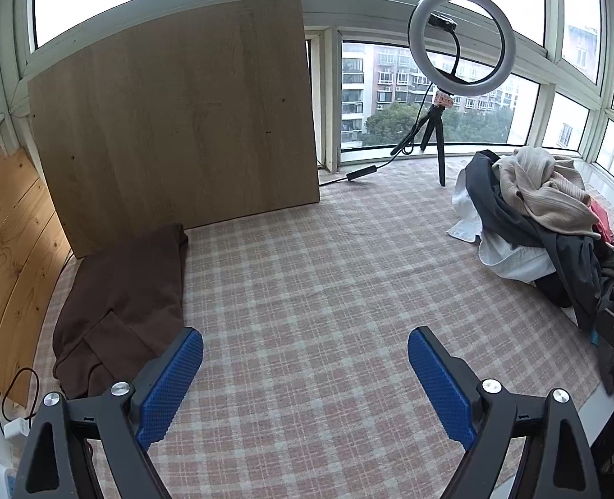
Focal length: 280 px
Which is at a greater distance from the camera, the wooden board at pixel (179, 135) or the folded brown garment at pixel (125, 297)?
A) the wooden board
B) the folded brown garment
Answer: A
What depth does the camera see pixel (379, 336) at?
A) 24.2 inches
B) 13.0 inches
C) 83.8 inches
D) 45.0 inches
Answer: B
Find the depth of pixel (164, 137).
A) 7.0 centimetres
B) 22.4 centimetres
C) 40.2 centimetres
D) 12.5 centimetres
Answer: C
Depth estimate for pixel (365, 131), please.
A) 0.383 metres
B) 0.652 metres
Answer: B
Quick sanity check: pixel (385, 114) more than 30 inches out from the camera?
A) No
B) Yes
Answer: A
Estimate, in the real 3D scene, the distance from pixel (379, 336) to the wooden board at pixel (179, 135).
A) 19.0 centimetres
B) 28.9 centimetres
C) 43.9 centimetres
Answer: C
